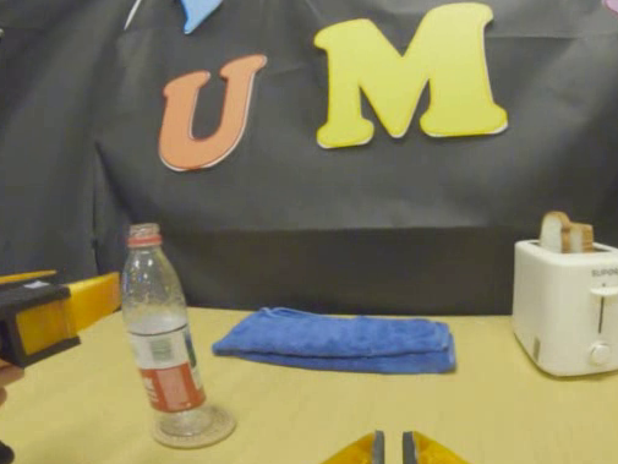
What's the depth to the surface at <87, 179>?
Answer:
1118 mm or so.
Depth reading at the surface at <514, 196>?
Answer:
It's 621 mm away.
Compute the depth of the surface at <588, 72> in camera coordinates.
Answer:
Looks like 520 mm.
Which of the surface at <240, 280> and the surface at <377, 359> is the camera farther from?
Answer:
That's the surface at <240, 280>.
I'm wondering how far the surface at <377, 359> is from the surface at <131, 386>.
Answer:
It comes to 345 mm.
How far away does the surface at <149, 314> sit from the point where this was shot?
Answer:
330 mm.
